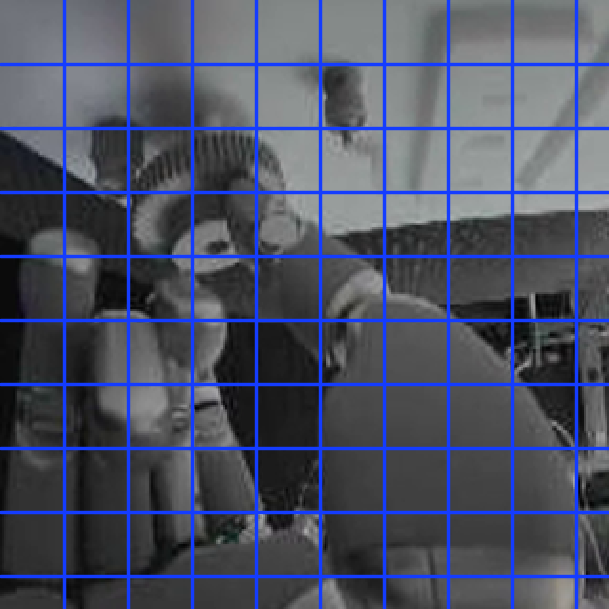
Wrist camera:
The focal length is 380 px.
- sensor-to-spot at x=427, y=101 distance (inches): 5.0
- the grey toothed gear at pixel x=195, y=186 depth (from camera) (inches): 4.7
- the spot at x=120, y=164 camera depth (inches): 4.9
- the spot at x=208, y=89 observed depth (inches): 4.7
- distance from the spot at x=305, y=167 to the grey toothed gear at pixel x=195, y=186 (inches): 2.8
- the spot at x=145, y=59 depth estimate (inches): 4.0
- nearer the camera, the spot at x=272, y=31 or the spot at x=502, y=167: spot at x=272, y=31
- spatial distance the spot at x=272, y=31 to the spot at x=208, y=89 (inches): 1.2
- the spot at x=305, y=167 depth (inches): 7.0
